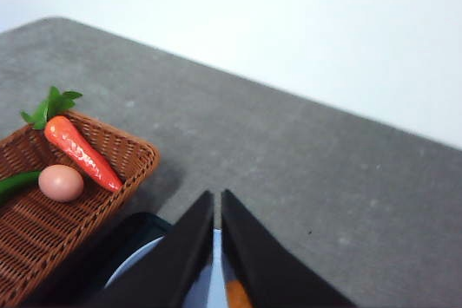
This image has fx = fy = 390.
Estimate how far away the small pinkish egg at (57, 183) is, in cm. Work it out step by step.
True size ≈ 5.1 cm
Edge pixels: (38, 183), (82, 183)
Apparent size = 82 - 38 = 44 px
Distance from the camera = focal length * true size / apparent size = 390 * 5.1 / 44 = 45.2 cm
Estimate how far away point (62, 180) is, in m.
0.469
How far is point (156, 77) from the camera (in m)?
0.772
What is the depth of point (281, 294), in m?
0.068
